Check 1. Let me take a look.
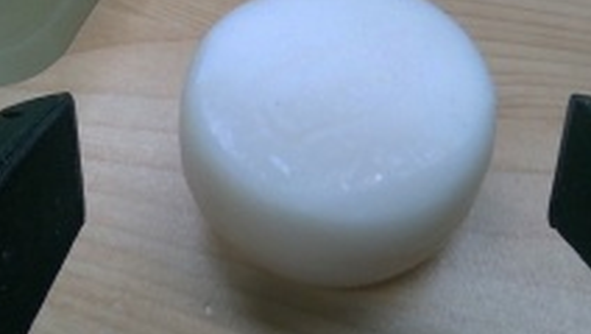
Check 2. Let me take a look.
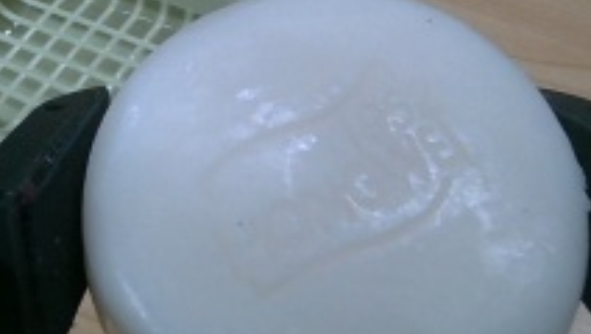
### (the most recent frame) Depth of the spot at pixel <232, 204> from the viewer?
70 mm

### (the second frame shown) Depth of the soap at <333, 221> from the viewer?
69 mm

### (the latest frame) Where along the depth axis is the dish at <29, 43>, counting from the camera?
199 mm

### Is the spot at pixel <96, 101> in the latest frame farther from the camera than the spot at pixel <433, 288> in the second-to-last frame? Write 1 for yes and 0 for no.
0

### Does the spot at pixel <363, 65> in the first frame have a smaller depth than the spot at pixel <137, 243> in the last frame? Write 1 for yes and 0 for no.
0

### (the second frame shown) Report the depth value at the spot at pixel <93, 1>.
206 mm

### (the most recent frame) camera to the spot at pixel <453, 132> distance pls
73 mm

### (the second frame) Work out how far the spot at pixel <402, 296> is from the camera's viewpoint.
66 mm

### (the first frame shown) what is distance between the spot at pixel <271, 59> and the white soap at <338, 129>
21 mm

